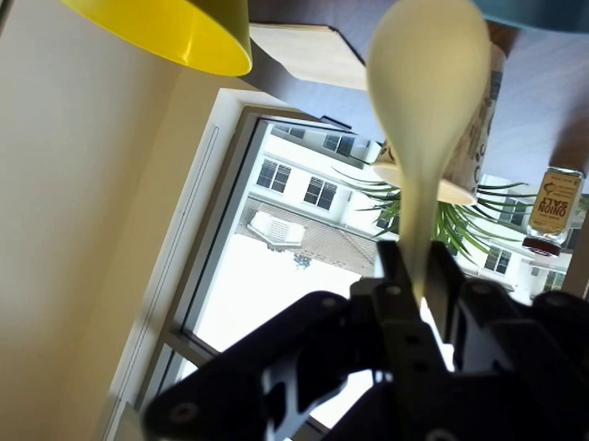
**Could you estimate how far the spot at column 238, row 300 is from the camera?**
219.2 cm

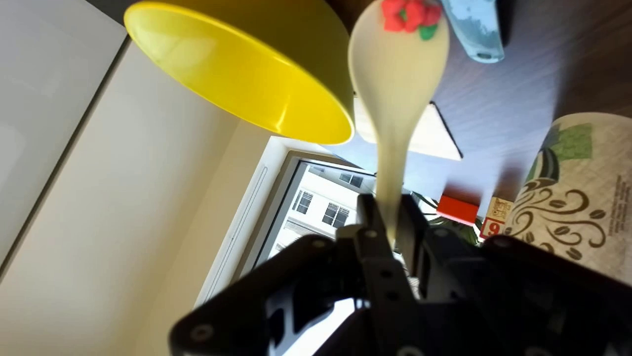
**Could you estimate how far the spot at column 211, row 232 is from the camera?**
162.7 cm

